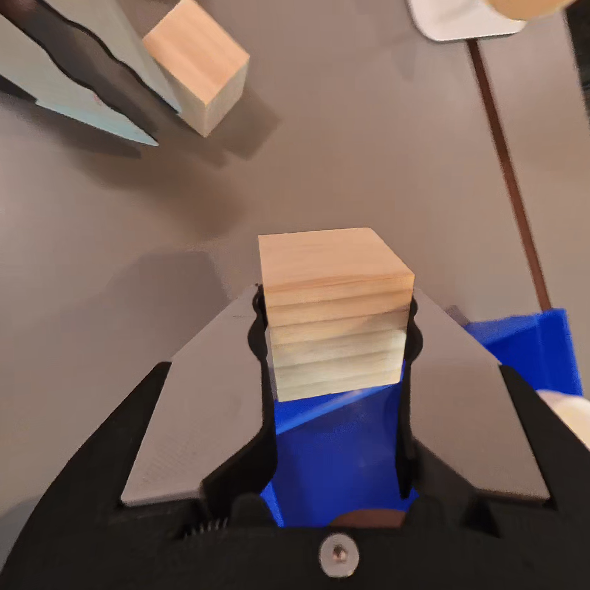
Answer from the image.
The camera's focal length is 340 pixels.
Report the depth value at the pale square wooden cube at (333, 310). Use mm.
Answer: I'd estimate 116 mm.
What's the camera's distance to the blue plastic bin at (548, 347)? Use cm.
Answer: 29.0 cm, roughly.
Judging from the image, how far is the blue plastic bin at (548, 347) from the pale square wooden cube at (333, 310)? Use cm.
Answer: It comes to 28.7 cm.
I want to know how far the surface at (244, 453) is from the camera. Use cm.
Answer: That's 6.8 cm.
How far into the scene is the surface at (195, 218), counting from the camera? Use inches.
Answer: Estimated at 11.8 in.
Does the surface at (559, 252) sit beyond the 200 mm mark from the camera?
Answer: Yes
